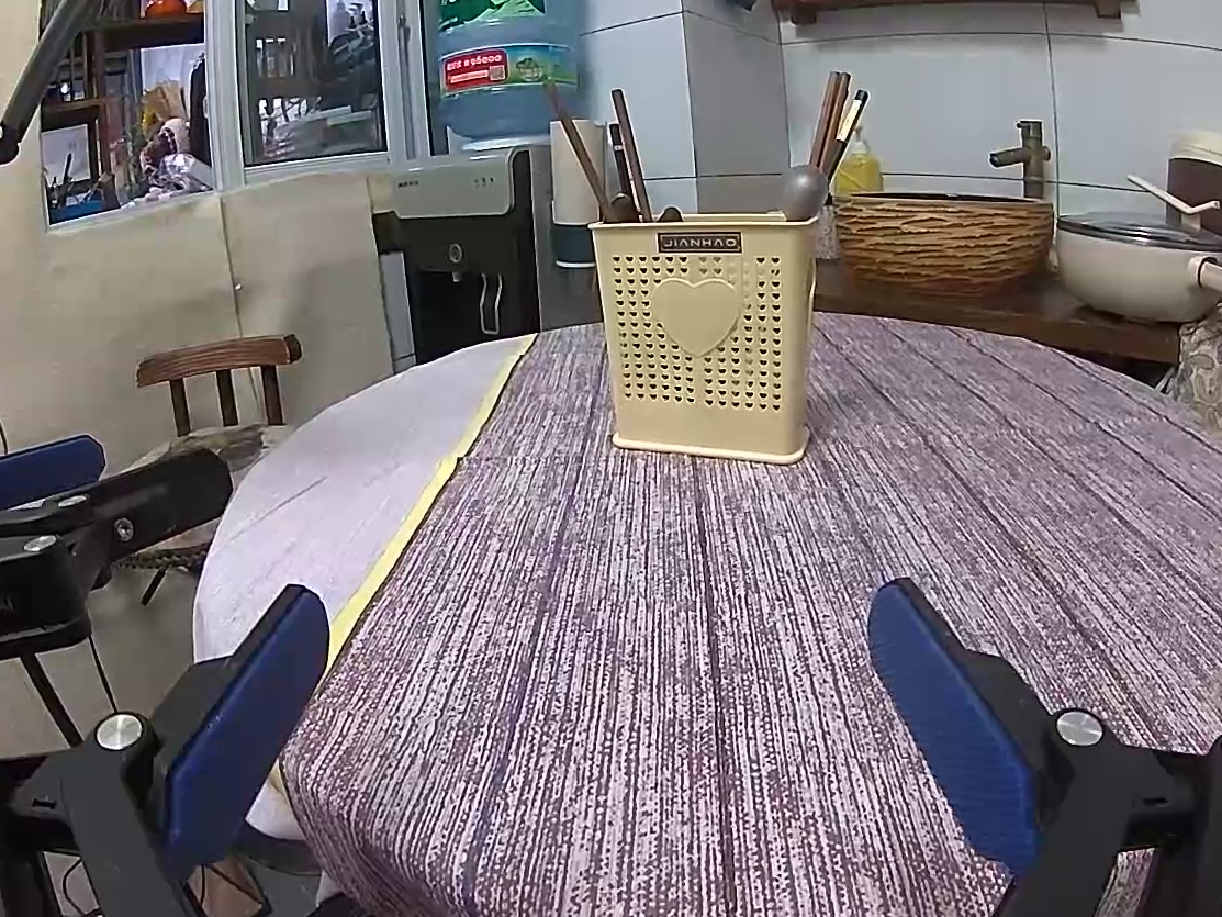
### Judging by the image, how wide do you think the cream utensil holder near x=706, y=301 is in cm? Digits only.
13.2

### From this vantage point, how far off is the cream utensil holder near x=706, y=301 in cm? Digits only.
41.0

